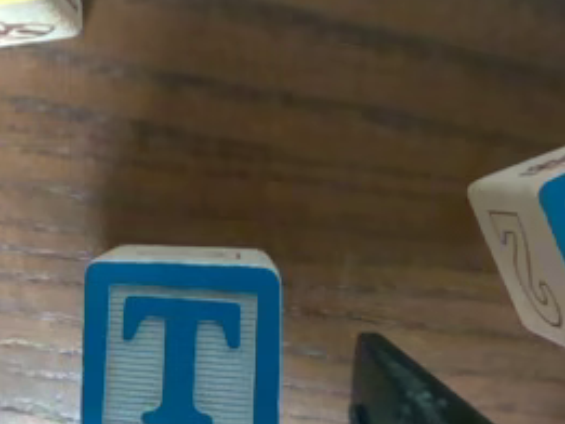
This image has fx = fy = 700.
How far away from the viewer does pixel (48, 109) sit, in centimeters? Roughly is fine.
13 cm.

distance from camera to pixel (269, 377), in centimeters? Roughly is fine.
11 cm.

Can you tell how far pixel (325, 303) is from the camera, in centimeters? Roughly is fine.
14 cm.

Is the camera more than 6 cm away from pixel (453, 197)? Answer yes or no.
Yes.

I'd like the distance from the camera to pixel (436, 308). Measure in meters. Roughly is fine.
0.14 m.

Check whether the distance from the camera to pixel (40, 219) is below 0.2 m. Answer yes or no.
Yes.

